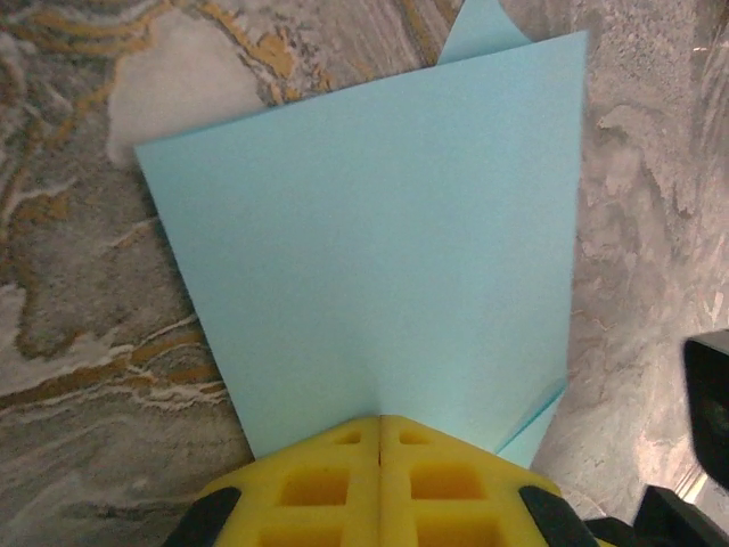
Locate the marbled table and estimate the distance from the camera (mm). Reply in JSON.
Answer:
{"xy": [68, 286], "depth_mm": 50}

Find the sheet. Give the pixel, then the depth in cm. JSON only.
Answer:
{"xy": [376, 228], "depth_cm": 7.8}

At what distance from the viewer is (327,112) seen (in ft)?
0.215

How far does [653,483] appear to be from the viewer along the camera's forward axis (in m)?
0.335

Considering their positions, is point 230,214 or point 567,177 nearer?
point 230,214

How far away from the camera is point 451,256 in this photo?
9.4 cm

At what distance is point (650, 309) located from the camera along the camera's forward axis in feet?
0.668

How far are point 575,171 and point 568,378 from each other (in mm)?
77

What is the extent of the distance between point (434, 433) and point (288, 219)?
0.047 metres

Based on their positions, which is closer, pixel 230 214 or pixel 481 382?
pixel 230 214

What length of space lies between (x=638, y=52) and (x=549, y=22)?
0.050 metres

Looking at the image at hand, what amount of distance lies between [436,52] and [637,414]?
0.796 feet

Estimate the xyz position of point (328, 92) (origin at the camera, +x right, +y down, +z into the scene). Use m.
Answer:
(-0.006, -0.026, 0.065)

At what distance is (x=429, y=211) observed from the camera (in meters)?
0.086

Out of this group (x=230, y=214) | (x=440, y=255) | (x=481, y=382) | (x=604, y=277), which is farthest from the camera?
(x=604, y=277)

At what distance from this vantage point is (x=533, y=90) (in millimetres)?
98

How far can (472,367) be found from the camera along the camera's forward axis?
11.1 centimetres

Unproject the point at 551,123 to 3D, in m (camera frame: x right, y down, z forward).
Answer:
(0.043, -0.036, 0.106)

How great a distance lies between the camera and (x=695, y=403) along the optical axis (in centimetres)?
12.4
